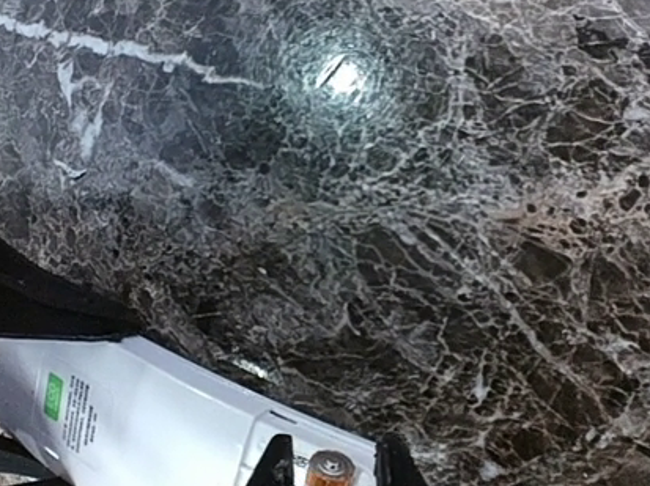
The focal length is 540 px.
If an object at the centre and the green tag @ column 55, row 386 were listed from right to left, would the green tag @ column 55, row 386 be listed after or before the centre object? after
If the green tag @ column 55, row 386 and the battery @ column 321, row 467 traded places, would the green tag @ column 55, row 386 end up to the left or right of the battery @ column 321, row 467? right
